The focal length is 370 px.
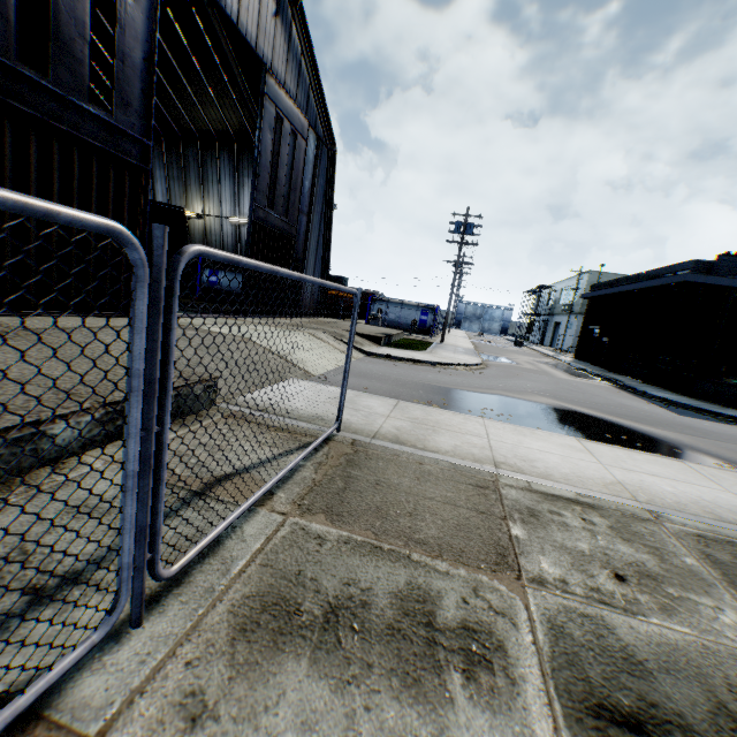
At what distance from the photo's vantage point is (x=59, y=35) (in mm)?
8156

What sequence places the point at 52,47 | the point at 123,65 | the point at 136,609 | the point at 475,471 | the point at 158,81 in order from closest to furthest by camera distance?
the point at 136,609 → the point at 475,471 → the point at 52,47 → the point at 123,65 → the point at 158,81

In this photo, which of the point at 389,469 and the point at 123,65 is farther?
the point at 123,65

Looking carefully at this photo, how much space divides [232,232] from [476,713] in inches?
1180

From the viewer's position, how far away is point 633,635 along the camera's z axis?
2645 mm

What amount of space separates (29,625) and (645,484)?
23.2 ft

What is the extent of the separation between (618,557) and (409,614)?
94.6 inches

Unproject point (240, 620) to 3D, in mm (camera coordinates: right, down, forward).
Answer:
(-788, 1544, 2262)

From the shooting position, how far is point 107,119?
9.45 m

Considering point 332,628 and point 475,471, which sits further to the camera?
point 475,471

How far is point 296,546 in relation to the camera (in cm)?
300

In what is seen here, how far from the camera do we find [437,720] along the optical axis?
1881 mm

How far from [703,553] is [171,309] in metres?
5.47

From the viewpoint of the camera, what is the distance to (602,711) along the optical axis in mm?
2064

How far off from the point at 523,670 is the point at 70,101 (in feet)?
42.6

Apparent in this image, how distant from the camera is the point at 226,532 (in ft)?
9.95

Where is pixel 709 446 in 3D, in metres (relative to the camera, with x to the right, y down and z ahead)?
(8.92, 2.03, 9.62)

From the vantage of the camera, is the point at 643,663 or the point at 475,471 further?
the point at 475,471

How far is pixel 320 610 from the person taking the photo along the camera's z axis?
95.3 inches

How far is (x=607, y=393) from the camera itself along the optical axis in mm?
16594

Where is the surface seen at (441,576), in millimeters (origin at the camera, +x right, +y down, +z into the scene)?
(581, 1650, 2926)

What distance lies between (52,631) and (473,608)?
258cm

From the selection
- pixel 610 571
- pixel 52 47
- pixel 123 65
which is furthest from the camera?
pixel 123 65
